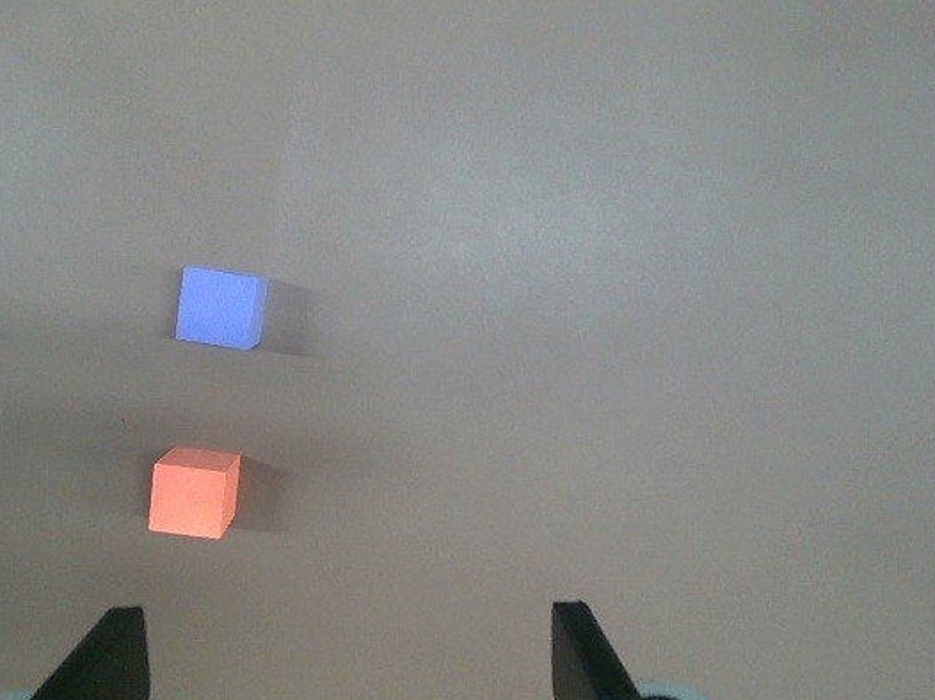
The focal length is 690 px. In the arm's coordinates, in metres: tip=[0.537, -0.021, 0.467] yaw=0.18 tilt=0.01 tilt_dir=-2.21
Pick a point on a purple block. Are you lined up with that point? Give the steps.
Purple block: pixel (221, 306)
Where the gripper would land: (384, 366)
Offset right in the picture: about -0.130 m
Offset up in the picture: about 0.059 m
Picture right, in the arm's axes = (cos(yaw), sin(yaw)) = (cos(0.18), sin(0.18)) = (0.984, 0.179)
Picture up, in the arm's axes = (-sin(yaw), cos(yaw)) = (-0.179, 0.984)
Move = offset right * picture right + offset up * picture up = -0.130 * (0.984, 0.179) + 0.059 * (-0.179, 0.984) = (-0.138, 0.035) m
Target = tip + move = (0.537, -0.021) + (-0.138, 0.035) = (0.399, 0.014) m
Length of the move = sqrt((-0.138)^2 + 0.035^2) = 0.142 m
Lined up (within 0.02 m)? 0.142 >= 0.02, so no
